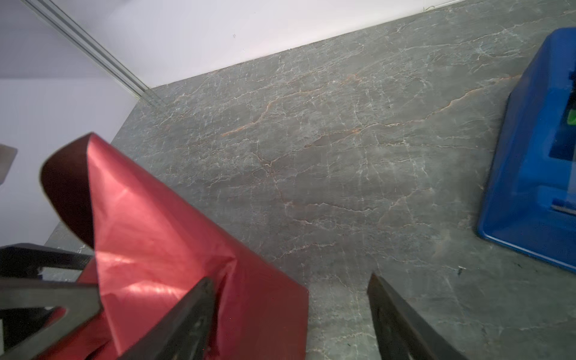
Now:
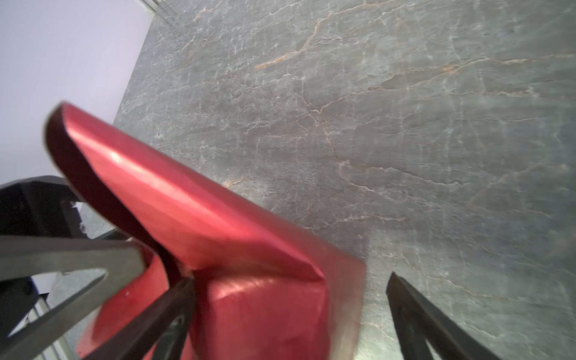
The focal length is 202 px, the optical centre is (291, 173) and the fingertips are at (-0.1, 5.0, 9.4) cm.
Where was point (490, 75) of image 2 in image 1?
[380, 134]
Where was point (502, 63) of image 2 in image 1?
[386, 126]
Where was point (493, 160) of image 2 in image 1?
[389, 189]
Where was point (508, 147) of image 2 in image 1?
[398, 180]
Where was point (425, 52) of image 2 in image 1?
[340, 120]
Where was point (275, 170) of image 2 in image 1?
[232, 216]
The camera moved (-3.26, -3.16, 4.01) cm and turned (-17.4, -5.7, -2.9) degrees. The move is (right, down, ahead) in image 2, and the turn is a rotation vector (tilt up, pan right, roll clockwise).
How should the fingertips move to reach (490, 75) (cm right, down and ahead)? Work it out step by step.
Same point in image 1: (380, 134)
Lens distortion: small
Corrected for the turn = (380, 134) rotated by (17.4, 5.7, 2.9) degrees = (421, 66)
Shift in x = 421 - 490 = -69 px
Pixels from centre = 421 - 291 = 130 px
Depth = (focal length * move right - pixels from centre * move ahead) / shift = (202 * (-3.26) - 130 * 4.01) / (-69) = (-658.52 - 521.3) / (-69) = -1179.82 / (-69) = 17.1 cm
Right of the camera ~ 16.9 cm
Down from the camera ~ -7.7 cm
From the fingertips = (right, down, depth) - fingertips = (16.9, -7.7, 17.1) - (-0.1, 5.0, 9.4) = (17.0, -12.7, 7.7) cm
If I closed now, would that point be between the fingertips? no
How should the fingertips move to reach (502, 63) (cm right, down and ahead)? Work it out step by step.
Same point in image 1: (386, 126)
Lens distortion: small
Corrected for the turn = (386, 126) rotated by (17.4, 5.7, 2.9) degrees = (431, 55)
Shift in x = 431 - 502 = -71 px
Pixels from centre = 431 - 291 = 140 px
Depth = (focal length * move right - pixels from centre * move ahead) / shift = (202 * (-3.26) - 140 * 4.01) / (-71) = (-658.52 - 561.4) / (-71) = -1219.92 / (-71) = 17.2 cm
Right of the camera ~ 18.0 cm
Down from the camera ~ -8.8 cm
From the fingertips = (right, down, depth) - fingertips = (18.0, -8.8, 17.2) - (-0.1, 5.0, 9.4) = (18.1, -13.8, 7.8) cm
If I closed now, would that point be between the fingertips? no
